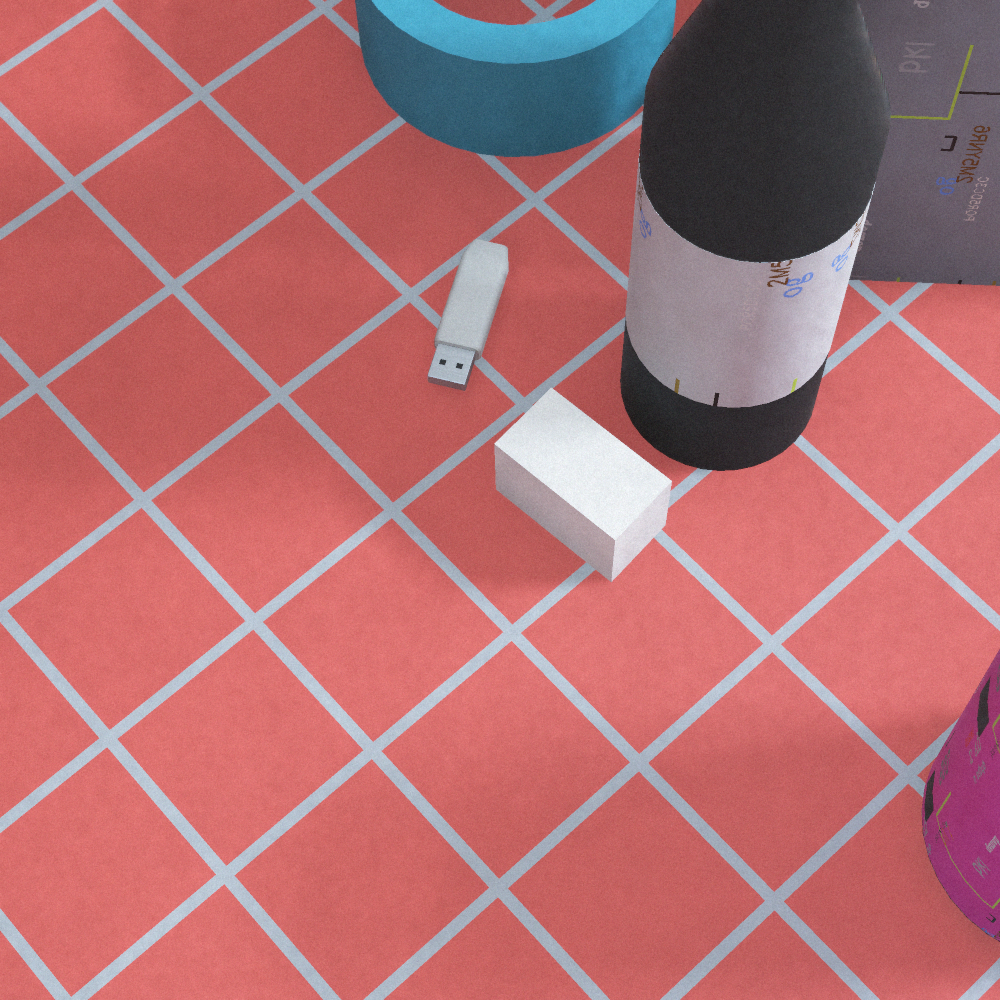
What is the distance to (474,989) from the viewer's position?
0.527 metres

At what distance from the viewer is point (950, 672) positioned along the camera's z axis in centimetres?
56.4

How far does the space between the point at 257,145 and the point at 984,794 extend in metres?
0.320

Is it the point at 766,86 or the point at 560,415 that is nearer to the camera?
the point at 766,86

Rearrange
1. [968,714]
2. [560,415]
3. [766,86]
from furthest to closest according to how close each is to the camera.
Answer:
[560,415] > [968,714] > [766,86]

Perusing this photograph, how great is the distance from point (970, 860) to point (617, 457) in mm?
147

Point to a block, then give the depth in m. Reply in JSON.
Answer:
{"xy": [581, 484], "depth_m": 0.559}

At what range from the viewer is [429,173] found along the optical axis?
641 millimetres

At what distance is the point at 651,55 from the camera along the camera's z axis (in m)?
0.632

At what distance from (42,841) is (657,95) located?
262mm

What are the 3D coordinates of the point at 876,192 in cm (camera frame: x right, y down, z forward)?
(11.0, -9.0, 57.8)

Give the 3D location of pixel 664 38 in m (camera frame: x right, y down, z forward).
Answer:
(0.053, -0.148, 0.637)

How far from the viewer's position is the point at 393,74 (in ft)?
2.078

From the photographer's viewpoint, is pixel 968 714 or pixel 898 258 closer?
pixel 968 714

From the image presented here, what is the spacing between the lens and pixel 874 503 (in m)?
0.588

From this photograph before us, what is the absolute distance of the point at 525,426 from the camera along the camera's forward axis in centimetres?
56.7

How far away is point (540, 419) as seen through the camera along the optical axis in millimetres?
568

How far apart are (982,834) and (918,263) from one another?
0.198m
